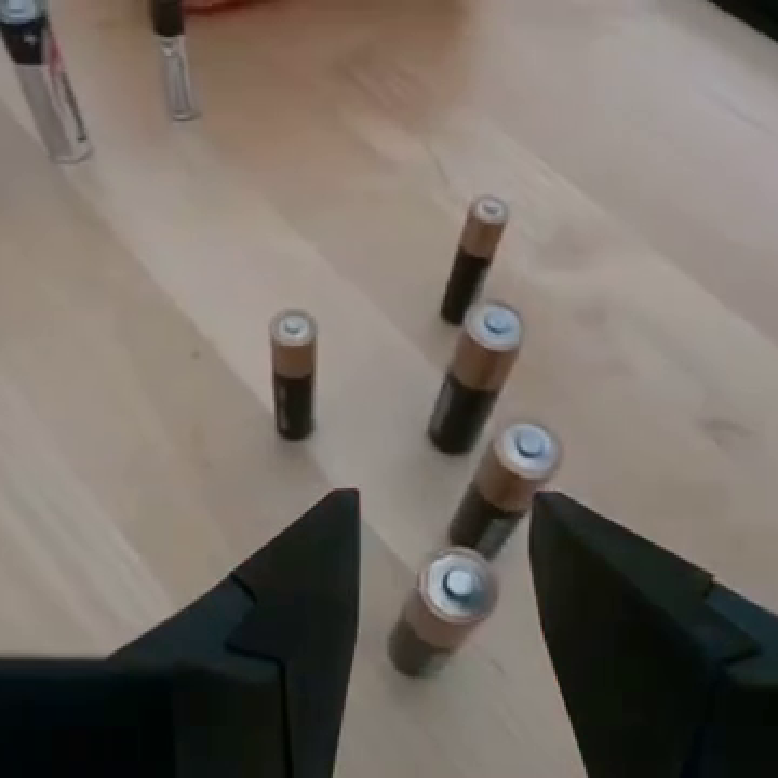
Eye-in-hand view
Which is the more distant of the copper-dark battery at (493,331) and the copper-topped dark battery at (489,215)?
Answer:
The copper-topped dark battery is more distant.
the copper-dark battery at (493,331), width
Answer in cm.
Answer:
Close to 1.3 cm.
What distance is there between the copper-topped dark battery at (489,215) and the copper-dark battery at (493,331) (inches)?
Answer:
Close to 1.7 in.
